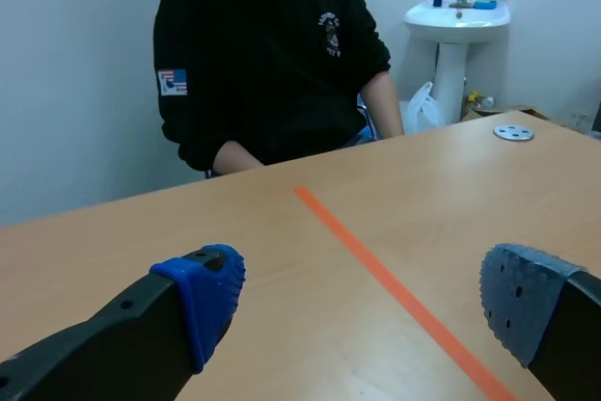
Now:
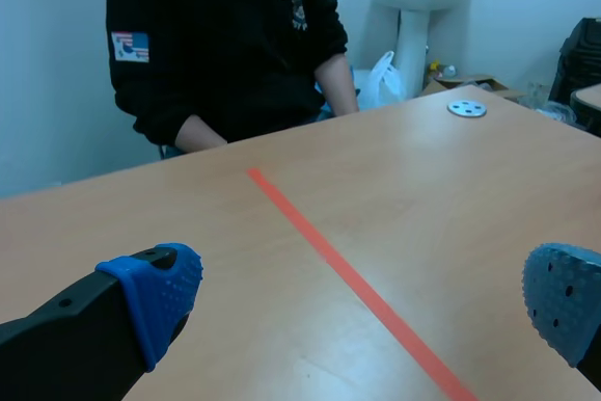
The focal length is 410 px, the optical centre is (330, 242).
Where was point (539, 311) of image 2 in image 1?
on the gripper
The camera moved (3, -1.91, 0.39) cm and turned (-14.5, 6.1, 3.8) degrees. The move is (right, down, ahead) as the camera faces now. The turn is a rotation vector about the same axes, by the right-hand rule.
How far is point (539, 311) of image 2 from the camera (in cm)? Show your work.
Same point in image 1: it moves with the camera, so can't triangulate
Depth by eye ≈ 10.3 cm
